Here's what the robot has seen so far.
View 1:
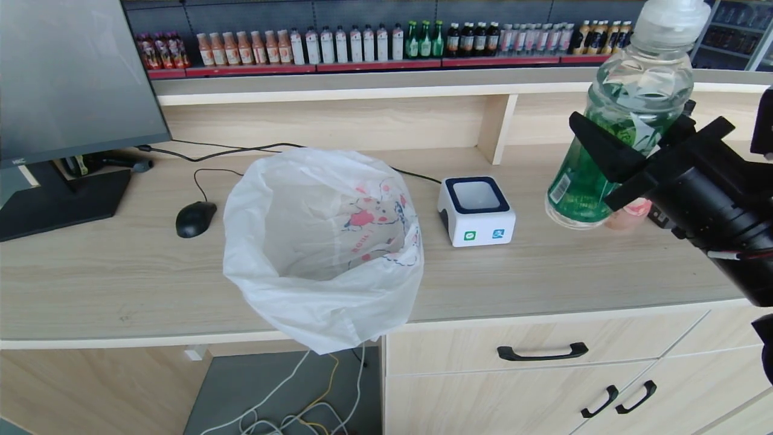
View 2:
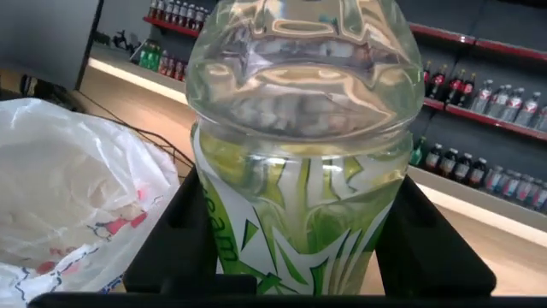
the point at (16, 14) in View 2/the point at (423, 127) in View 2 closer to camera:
The point at (16, 14) in View 2
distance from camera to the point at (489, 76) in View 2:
1.61m
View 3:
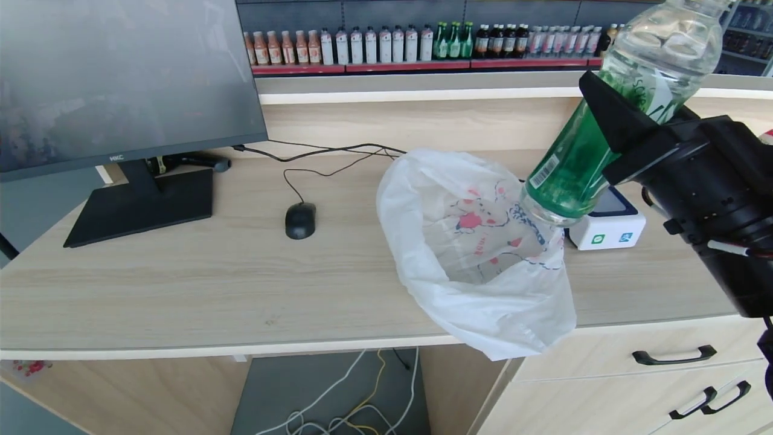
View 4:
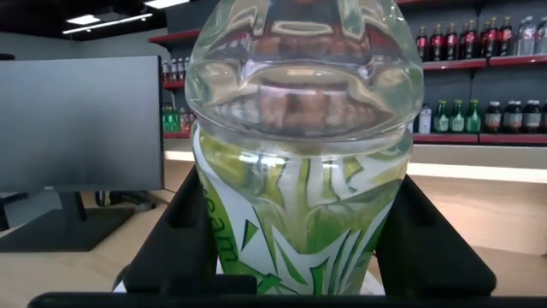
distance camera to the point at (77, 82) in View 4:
0.60m
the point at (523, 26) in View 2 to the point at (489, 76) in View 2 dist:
0.39m
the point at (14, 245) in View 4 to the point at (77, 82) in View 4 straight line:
0.38m
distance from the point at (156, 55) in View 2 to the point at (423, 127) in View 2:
1.97m
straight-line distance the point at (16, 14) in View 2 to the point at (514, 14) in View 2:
2.36m
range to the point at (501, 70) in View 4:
1.68m
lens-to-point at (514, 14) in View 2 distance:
1.66m
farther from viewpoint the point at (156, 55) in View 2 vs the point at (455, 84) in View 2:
The point at (156, 55) in View 2
